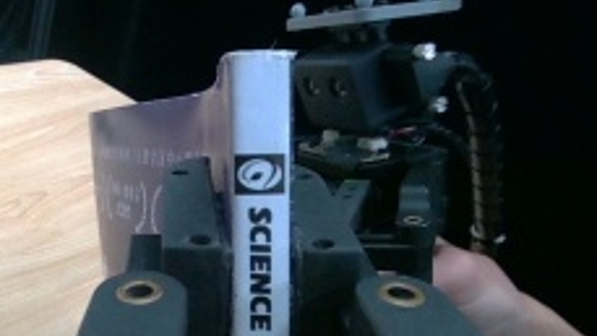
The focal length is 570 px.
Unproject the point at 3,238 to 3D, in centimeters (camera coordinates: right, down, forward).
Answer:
(-20.5, 4.8, 36.4)

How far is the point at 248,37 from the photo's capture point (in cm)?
142.6

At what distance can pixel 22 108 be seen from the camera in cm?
52.8

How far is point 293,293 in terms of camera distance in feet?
0.269

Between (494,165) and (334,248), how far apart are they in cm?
17.5

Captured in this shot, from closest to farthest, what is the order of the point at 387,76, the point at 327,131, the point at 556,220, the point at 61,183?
the point at 387,76, the point at 327,131, the point at 61,183, the point at 556,220

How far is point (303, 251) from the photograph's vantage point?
0.269ft

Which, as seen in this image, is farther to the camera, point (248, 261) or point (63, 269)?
point (63, 269)

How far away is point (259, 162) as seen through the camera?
0.078m

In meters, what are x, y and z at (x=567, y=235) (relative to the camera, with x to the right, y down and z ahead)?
(0.489, 0.130, 1.140)

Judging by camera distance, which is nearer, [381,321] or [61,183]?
[381,321]

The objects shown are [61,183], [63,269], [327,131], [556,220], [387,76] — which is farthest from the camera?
[556,220]

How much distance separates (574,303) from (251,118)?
4.046 feet

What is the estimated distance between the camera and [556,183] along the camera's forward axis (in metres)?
1.131

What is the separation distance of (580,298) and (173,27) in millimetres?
1128

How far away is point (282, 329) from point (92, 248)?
1.143 feet

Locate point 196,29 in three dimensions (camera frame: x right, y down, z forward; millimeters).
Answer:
(-270, -361, 1492)

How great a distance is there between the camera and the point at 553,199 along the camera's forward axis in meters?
1.138

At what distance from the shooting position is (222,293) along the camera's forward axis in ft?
0.258

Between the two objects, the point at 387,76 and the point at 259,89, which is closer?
the point at 259,89

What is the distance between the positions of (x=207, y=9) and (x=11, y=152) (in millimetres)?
1077

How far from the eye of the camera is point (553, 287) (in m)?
1.173
